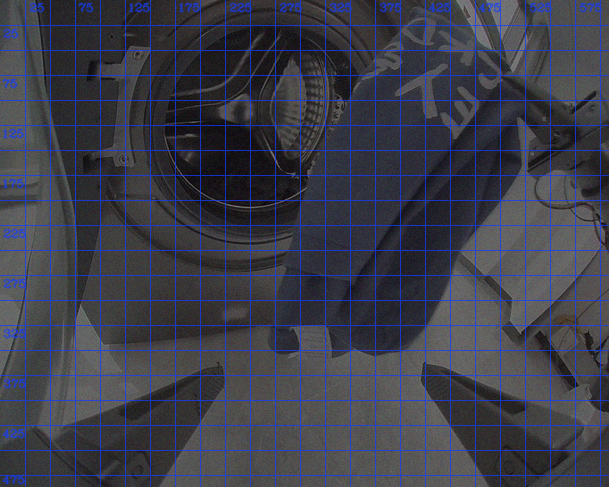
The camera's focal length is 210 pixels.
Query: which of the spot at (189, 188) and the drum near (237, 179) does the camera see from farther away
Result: the drum near (237, 179)
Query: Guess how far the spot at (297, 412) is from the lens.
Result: around 38.9cm
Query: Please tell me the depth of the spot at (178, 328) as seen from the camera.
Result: around 39.7cm
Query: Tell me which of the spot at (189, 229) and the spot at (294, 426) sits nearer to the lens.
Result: the spot at (189, 229)
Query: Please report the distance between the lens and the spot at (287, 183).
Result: around 42.6cm
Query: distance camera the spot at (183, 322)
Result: around 39.1cm
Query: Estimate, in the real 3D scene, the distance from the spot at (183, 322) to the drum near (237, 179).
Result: around 31.8cm
